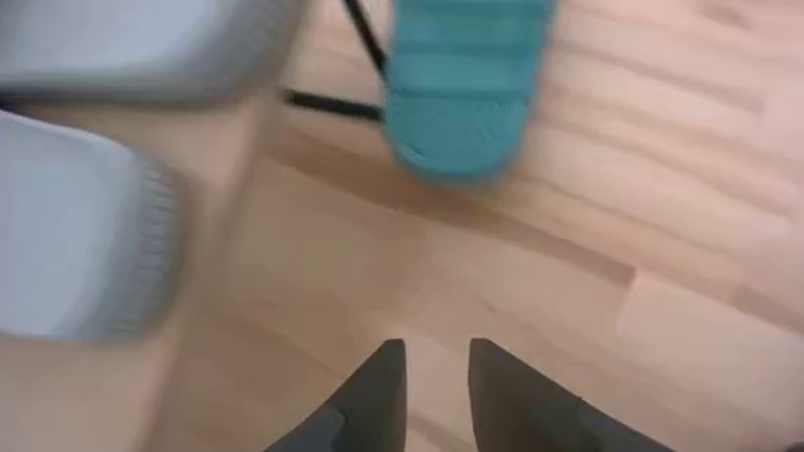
If this photo were printed on thin paper and held up to a light, would the teal slide at pixel <469, 44> look to the right or left of the light grey rubber slide at pixel <51, 226> when seen from the front?
Answer: Right.
Starting above the teal slide at pixel <469, 44>, does the gripper need to move left in the image to reach the light grey rubber slide at pixel <51, 226>?
Answer: Yes.
Which would a lidar pulse from the camera bounce back from sooner: the teal slide at pixel <469, 44> or the light grey rubber slide at pixel <51, 226>?
Answer: The light grey rubber slide.
